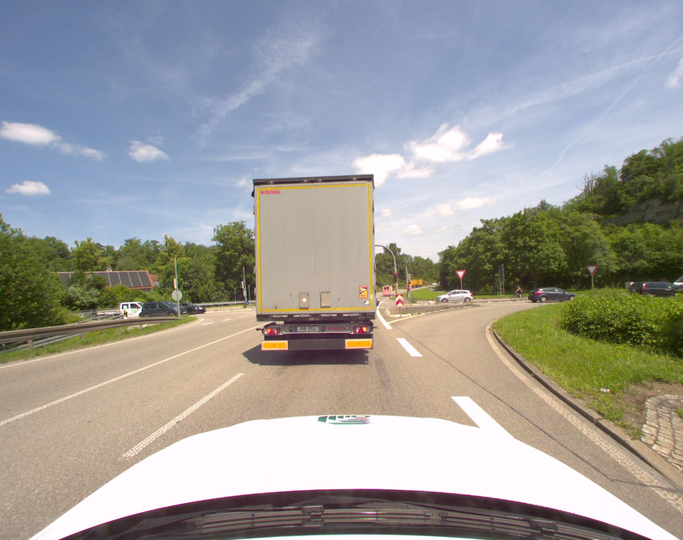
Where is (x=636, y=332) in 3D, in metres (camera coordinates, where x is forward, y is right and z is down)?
(8.09, 7.44, 1.57)

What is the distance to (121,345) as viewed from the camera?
10.9 m

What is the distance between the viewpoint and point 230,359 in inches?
306

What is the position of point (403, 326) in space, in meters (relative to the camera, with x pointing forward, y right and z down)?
(14.36, 2.78, 2.54)

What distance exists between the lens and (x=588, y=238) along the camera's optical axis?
152 feet

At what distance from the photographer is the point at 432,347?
346 inches

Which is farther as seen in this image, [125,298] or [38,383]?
[125,298]

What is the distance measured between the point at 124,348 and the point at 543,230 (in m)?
51.1

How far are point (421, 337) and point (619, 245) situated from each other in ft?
231

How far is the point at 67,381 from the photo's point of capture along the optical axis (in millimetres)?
6024

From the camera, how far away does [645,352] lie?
19.6 ft

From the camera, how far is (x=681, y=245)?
52346mm

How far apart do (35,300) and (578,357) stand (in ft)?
77.2

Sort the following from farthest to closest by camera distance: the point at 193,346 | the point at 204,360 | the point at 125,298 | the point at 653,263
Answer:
the point at 653,263
the point at 125,298
the point at 193,346
the point at 204,360

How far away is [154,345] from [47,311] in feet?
42.4

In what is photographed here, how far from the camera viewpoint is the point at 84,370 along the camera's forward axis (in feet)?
22.8

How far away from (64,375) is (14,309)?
1402cm

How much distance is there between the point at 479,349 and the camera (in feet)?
27.2

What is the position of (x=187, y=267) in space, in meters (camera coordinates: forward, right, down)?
(62.57, -29.92, -0.28)

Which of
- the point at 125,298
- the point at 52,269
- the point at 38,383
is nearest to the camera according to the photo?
the point at 38,383

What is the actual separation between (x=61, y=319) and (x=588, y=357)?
2935 centimetres

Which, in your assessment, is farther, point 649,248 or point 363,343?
point 649,248

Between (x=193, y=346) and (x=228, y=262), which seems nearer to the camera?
(x=193, y=346)
